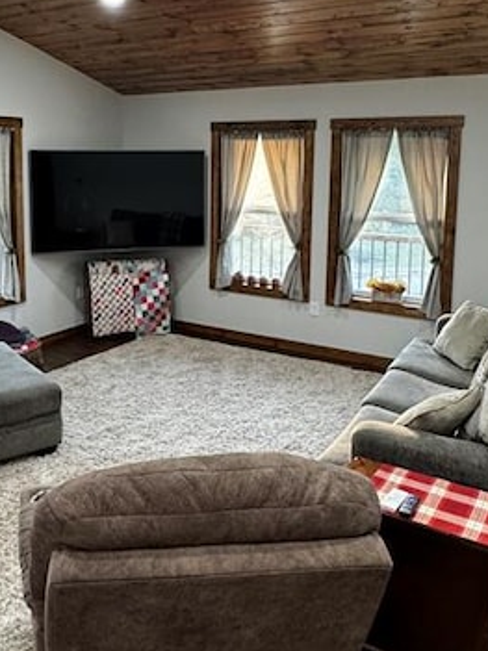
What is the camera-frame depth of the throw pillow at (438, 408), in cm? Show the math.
Opposite edges: (395, 419), (480, 402)
Actual size parallel to the image plane ~ 37.4 cm
Apparent size = sqrt((480 - 395)**2 + (419 - 402)**2) = 87 px
Focal length ~ 650 px
Distance = focal length * actual size / apparent size = 650 * 37.4 / 87 = 279.4 cm
